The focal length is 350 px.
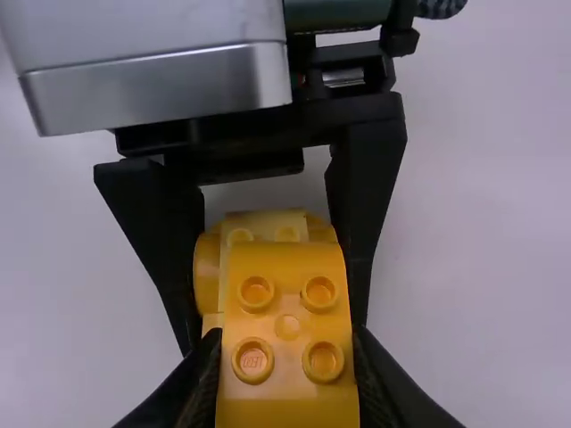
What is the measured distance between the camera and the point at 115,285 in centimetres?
16.5

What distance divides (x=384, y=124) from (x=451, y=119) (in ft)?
0.448

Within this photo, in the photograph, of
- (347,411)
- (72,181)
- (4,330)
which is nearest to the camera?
(347,411)

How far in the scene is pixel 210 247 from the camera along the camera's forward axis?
12.2 cm

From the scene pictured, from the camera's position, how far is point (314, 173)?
7.83 inches

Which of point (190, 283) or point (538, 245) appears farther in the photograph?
point (538, 245)

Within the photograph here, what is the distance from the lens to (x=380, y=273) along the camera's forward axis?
0.162 meters

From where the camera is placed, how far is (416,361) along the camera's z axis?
13.9cm

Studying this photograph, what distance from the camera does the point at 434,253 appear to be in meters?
0.166

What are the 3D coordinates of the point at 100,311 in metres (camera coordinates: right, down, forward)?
(-0.084, 0.042, 0.157)

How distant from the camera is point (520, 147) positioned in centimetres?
20.3

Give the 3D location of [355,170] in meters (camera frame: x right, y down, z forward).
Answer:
(0.022, -0.015, 0.111)

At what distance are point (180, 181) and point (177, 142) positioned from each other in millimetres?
18

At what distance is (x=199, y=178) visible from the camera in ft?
0.432

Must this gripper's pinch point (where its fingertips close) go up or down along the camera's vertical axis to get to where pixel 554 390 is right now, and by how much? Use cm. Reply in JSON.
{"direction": "down", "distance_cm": 3.0}

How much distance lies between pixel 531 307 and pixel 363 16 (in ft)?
0.450

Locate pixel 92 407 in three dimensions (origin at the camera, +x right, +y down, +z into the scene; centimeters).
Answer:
(-7.6, 7.4, 13.5)

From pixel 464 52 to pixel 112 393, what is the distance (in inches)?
12.05

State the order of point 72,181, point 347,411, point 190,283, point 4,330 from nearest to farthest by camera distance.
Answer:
point 347,411
point 190,283
point 4,330
point 72,181

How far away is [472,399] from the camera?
0.428ft

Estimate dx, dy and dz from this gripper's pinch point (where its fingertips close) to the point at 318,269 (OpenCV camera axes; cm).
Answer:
(0.8, -2.1, 0.1)

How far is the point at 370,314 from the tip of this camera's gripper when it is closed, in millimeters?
67

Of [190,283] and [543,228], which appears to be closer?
[190,283]

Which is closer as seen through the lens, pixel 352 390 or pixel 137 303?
pixel 352 390

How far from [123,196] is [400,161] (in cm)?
8.8

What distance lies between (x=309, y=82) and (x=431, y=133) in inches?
5.00

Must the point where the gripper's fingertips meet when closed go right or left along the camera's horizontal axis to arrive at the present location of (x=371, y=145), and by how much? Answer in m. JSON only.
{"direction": "right", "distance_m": 0.026}
